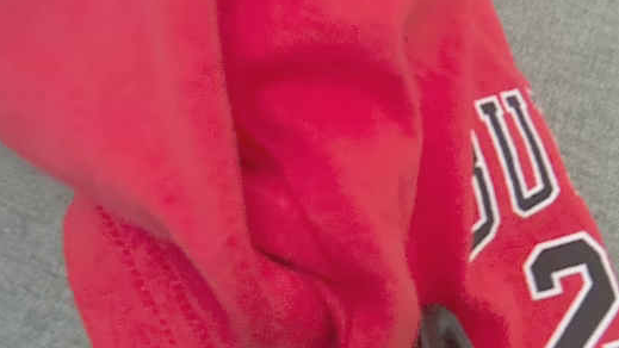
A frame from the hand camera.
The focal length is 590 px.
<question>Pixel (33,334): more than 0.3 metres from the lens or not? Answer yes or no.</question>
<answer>No.</answer>
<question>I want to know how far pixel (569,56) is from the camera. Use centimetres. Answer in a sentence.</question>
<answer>The distance from the camera to pixel (569,56) is 12.5 centimetres.</answer>
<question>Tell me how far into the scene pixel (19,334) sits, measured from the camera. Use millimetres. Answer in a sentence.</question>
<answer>From the viewpoint of this photo, pixel (19,334) is 112 millimetres away.</answer>
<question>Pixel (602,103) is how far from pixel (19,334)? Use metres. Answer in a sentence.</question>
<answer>The distance of pixel (19,334) from pixel (602,103) is about 0.124 metres.</answer>
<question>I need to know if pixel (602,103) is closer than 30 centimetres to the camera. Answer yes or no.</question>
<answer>Yes.</answer>
